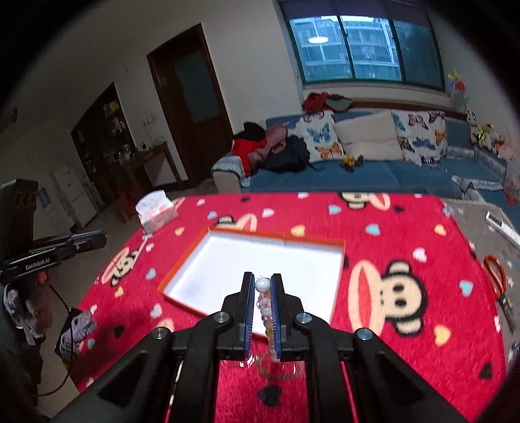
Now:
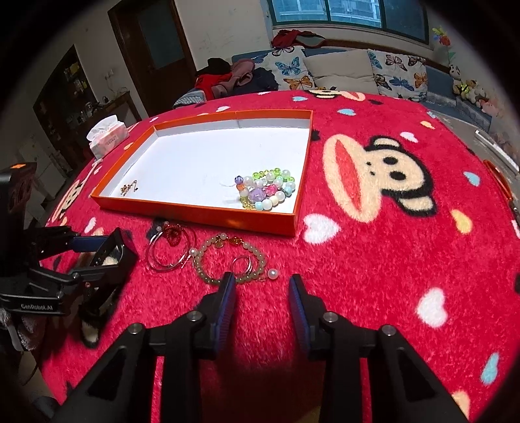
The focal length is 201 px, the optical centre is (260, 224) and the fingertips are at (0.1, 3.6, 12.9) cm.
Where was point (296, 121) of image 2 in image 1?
[332, 248]
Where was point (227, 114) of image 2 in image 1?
[277, 235]
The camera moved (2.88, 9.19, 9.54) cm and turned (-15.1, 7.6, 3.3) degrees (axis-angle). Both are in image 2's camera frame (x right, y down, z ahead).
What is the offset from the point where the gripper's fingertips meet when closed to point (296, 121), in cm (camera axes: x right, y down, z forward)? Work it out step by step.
Match in image 1: (332, 248)
Lens distortion: too large to triangulate
Depth ≈ 25.6 cm
Right of the camera ≈ 5.1 cm
Down from the camera ≈ -14.7 cm
Offset = (right, down, depth) - fingertips = (5.1, -14.7, 25.6) - (0.1, 3.6, 12.9) = (5.0, -18.3, 12.7) cm
Would the fingertips close on that exact spot? no
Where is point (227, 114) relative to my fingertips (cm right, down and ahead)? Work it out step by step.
Match in image 1: (277, 235)
Lens distortion: too large to triangulate
Depth ≈ 27.6 cm
Right of the camera ≈ -5.1 cm
Down from the camera ≈ -17.3 cm
Offset = (right, down, depth) - fingertips = (-5.1, -17.3, 27.6) - (0.1, 3.6, 12.9) = (-5.2, -20.9, 14.7) cm
Would the fingertips close on that exact spot? no
